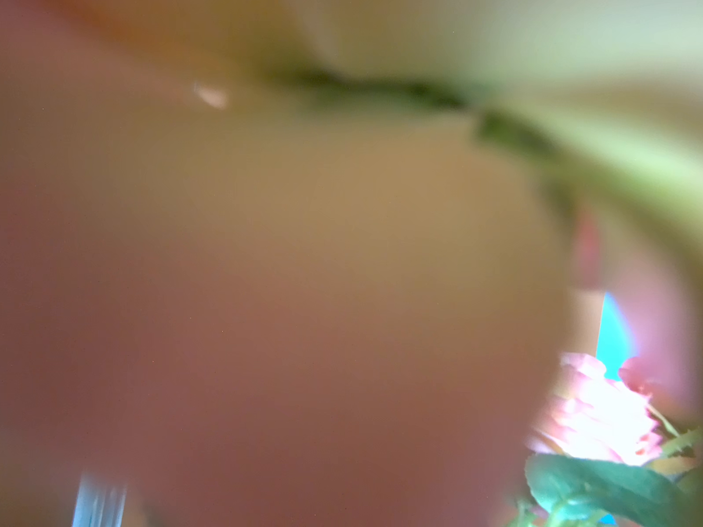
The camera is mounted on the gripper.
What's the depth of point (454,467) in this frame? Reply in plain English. I'd say 0.104m.
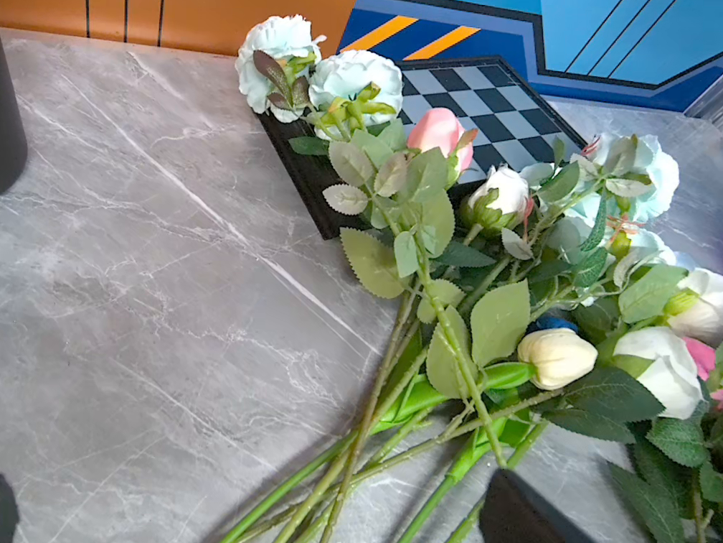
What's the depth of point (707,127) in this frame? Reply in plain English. I'd say 0.789m.
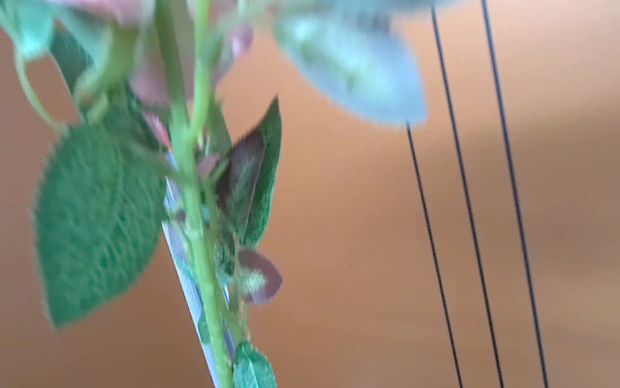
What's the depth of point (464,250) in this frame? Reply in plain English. I'd say 0.354m.
